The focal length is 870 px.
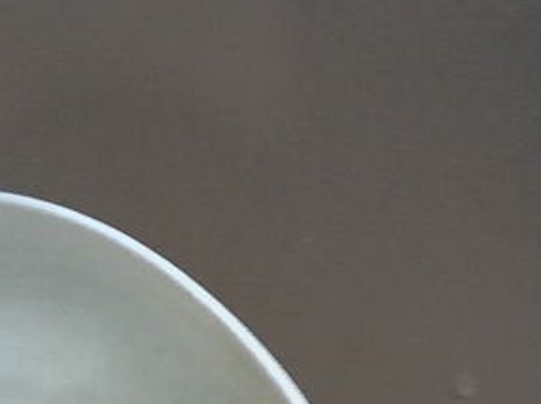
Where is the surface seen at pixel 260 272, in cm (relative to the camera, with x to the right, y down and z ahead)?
(-0.3, 2.2, 26.5)

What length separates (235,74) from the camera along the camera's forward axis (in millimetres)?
276

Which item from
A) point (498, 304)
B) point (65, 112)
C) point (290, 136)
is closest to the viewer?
point (498, 304)

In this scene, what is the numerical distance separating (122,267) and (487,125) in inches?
4.57

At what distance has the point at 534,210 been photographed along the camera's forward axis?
23.9cm

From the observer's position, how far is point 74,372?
0.631ft

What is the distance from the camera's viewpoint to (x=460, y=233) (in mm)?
245

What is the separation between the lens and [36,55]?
0.303 meters

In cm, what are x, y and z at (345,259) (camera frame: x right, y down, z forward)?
(2.2, 1.7, 25.6)

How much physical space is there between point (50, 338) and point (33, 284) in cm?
1.3

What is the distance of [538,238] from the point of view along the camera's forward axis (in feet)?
0.778

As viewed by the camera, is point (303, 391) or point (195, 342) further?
point (303, 391)

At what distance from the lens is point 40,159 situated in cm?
29.7

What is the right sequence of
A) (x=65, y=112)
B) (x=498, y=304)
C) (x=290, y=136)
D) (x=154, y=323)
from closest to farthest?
(x=154, y=323) < (x=498, y=304) < (x=290, y=136) < (x=65, y=112)

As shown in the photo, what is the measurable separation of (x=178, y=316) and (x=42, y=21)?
148mm

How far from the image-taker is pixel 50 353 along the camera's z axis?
194mm

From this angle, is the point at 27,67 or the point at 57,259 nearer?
the point at 57,259

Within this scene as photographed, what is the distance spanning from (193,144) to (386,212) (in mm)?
66

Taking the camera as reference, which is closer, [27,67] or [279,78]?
[279,78]

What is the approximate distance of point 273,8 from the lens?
27.5 centimetres

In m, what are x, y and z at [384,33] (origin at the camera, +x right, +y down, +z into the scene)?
(0.034, -0.050, 0.261)

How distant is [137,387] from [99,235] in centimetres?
3.4
